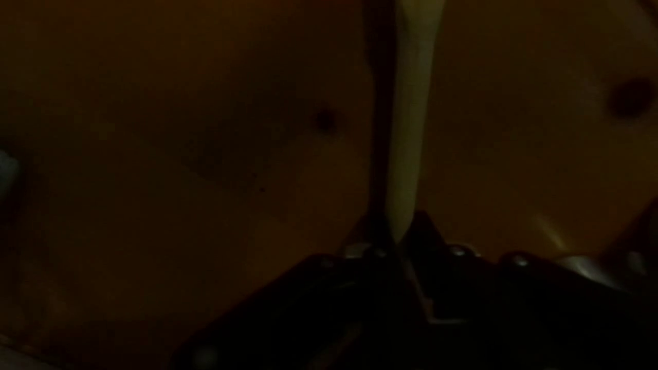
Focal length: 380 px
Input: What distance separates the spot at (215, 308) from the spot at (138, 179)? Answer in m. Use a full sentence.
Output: The vector from the spot at (215, 308) to the spot at (138, 179) has a length of 0.076 m.
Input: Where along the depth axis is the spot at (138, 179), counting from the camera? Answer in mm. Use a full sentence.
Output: The camera is separated from the spot at (138, 179) by 162 mm.
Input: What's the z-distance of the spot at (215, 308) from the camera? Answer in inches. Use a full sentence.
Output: Relative to the camera, the spot at (215, 308) sits at a depth of 7.6 in.
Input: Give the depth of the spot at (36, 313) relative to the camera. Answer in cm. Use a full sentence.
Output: In this image, the depth of the spot at (36, 313) is roughly 19.2 cm.
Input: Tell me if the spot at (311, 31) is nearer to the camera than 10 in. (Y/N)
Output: Y
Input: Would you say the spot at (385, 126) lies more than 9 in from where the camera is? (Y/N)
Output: N
